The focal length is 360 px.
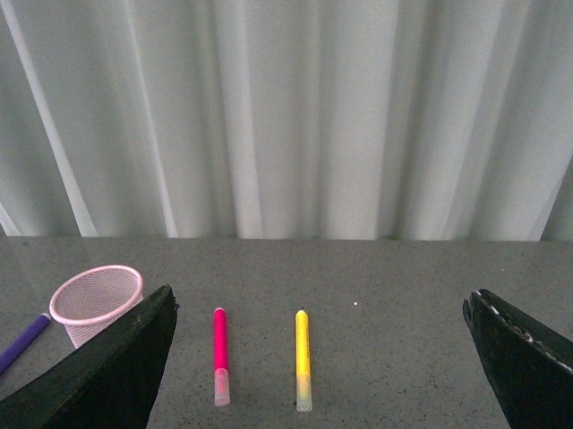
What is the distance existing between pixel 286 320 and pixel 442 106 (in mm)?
395

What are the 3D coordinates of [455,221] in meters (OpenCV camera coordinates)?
(0.301, 0.004, 0.635)

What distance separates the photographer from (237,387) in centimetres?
38.8

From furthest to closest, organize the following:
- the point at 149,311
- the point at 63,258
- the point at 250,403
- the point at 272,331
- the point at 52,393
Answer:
the point at 63,258, the point at 272,331, the point at 250,403, the point at 149,311, the point at 52,393

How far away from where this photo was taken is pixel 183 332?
45.7 cm

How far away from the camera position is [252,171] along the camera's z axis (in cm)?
59.1

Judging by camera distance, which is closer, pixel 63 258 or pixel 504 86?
pixel 504 86

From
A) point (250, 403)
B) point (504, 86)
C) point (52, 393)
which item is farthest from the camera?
point (504, 86)

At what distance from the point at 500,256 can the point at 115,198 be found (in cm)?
68.5

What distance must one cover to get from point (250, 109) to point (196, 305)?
298 mm

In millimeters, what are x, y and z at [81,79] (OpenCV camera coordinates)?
(-312, -213, 538)

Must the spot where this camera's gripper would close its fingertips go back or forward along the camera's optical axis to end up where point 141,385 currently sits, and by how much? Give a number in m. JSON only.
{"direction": "back", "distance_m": 0.019}

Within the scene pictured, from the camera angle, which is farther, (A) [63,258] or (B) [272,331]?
(A) [63,258]

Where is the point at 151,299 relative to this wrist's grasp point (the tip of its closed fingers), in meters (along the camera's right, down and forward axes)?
(-0.042, -0.002, -0.011)

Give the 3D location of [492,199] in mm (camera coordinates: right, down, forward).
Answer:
(368, -34, 632)

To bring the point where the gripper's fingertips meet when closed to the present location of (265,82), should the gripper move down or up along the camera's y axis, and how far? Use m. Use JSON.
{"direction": "up", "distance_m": 0.222}

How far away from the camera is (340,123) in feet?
1.829

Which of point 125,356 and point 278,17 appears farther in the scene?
point 278,17

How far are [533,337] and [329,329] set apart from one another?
1.314 feet

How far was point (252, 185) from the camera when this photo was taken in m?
0.605

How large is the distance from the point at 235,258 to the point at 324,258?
0.150 meters

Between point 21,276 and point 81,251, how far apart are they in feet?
0.306

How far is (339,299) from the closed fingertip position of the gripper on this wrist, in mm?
423

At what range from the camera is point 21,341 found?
1.435 ft

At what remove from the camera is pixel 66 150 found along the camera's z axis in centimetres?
56.3

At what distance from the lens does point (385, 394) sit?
0.377 meters

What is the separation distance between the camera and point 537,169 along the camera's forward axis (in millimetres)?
574
